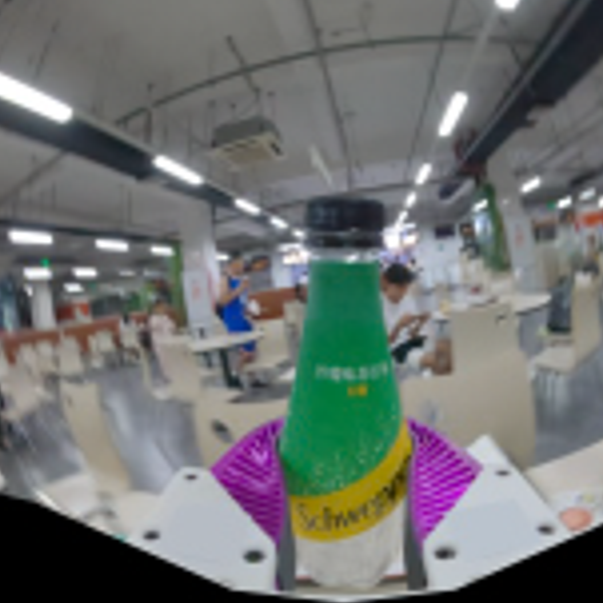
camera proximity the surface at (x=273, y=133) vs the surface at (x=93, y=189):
the surface at (x=273, y=133)
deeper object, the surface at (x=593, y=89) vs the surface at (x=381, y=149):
the surface at (x=381, y=149)
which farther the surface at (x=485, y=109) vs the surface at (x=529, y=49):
the surface at (x=485, y=109)
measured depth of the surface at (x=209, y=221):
7.2 meters
